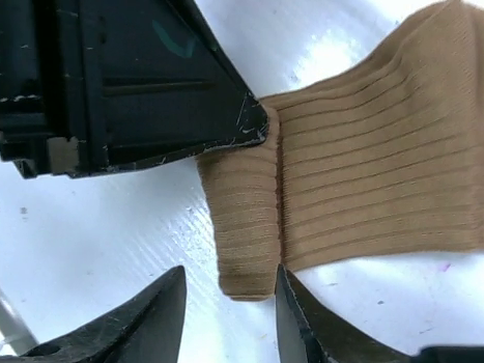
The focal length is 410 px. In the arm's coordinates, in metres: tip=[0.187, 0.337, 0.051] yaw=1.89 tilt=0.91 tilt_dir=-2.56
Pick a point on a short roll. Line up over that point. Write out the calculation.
Short roll: pixel (249, 230)
Going straight down, the gripper lands at: (248, 272)
Offset right in the image: about 0.001 m
Offset up in the image: about 0.018 m
Image right, in the arm's axes = (cos(yaw), sin(yaw)) = (cos(1.89), sin(1.89)) = (-0.314, 0.949)
Image up, in the arm's axes = (-sin(yaw), cos(yaw)) = (-0.949, -0.314)
Move = offset right * image right + offset up * image up = 0.001 * (-0.314, 0.949) + 0.018 * (-0.949, -0.314) = (-0.017, -0.005) m
Target = tip + move = (0.187, 0.337) + (-0.017, -0.005) = (0.170, 0.332) m
Length of the move = sqrt((-0.017)^2 + (-0.005)^2) = 0.018 m
Lined up to begin with (within 0.02 m)? 0.018 < 0.02, so yes
